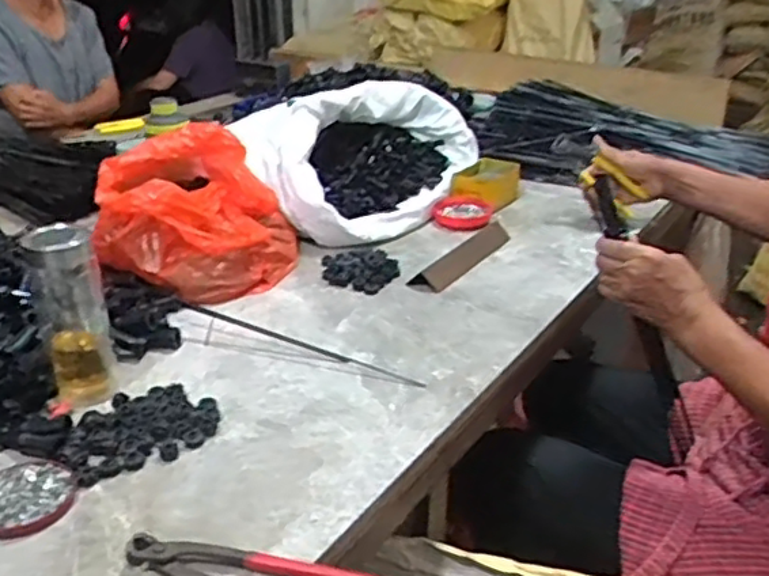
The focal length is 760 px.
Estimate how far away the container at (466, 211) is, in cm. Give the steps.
Opposite edges: (432, 213), (493, 213)
Real span ≈ 9.7 cm
Apparent span = 493 - 432 = 61 px
Depth = focal length * real span / apparent span = 760 * 9.7 / 61 = 120.9 cm
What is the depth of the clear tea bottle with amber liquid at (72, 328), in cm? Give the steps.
Opposite edges: (53, 223), (96, 404)
Real span ≈ 18.6 cm
Apparent span = sqrt((96 - 53)^2 + (404 - 223)^2) = 186 px
Depth = focal length * real span / apparent span = 760 * 18.6 / 186 = 76.0 cm
